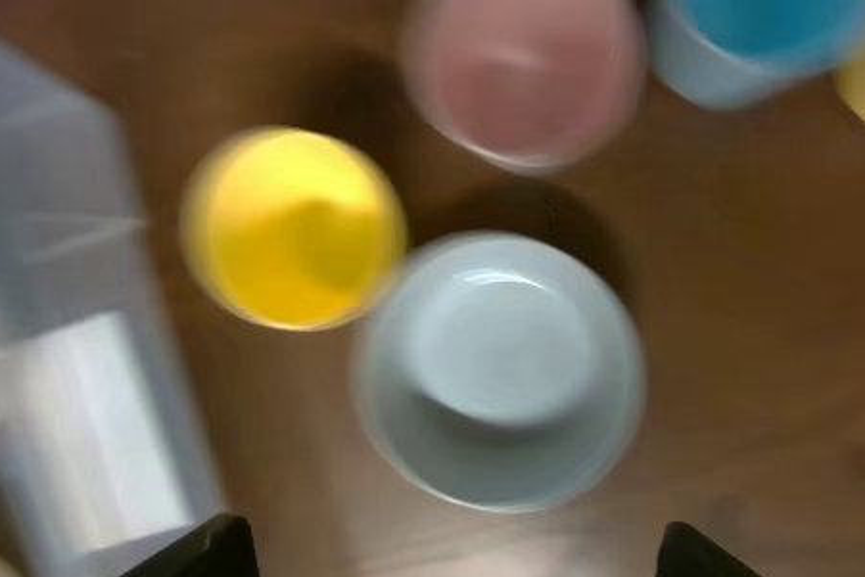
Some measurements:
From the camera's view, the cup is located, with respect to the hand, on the right.
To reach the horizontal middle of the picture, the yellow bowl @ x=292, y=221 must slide right.
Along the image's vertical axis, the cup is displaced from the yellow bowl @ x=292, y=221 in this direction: up.
